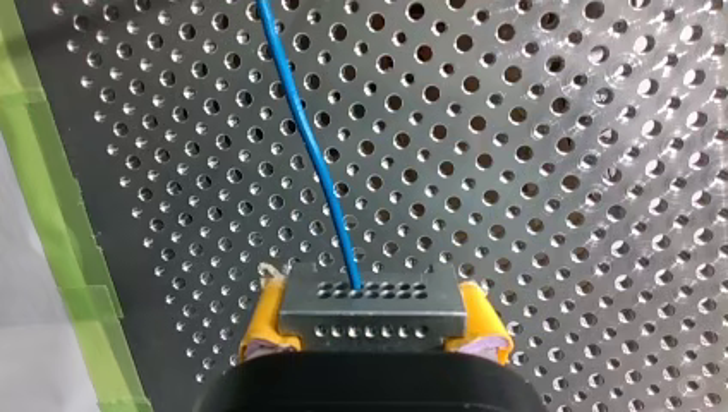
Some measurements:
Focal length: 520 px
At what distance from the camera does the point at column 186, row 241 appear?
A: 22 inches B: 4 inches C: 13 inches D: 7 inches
C
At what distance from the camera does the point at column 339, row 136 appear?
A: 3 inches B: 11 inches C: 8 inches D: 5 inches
B
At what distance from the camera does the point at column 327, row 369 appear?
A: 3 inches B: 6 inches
A
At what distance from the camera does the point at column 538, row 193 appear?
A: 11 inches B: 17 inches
A
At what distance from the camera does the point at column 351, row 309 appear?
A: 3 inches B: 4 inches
B
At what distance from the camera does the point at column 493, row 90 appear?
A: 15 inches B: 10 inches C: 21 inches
B
